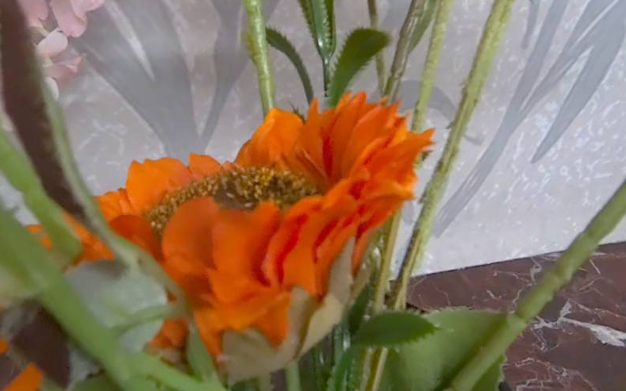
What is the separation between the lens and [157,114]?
0.40m

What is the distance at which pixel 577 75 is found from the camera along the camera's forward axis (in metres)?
0.54

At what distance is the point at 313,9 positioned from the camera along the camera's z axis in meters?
0.18

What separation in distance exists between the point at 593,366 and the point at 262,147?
43.8cm

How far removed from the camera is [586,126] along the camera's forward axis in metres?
0.57

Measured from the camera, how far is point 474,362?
6.28 inches

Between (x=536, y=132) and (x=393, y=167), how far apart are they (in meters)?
0.49

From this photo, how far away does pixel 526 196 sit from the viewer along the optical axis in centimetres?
58.4

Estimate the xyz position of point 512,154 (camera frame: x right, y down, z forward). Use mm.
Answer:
(189, -41, 555)

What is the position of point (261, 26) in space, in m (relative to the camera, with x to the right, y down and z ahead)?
(-0.017, -0.050, 0.165)

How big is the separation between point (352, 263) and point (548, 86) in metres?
0.49

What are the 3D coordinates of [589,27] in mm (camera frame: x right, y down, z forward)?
(245, -146, 519)

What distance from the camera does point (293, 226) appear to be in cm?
9.5

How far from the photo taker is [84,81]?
1.216ft

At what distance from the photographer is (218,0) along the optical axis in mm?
381
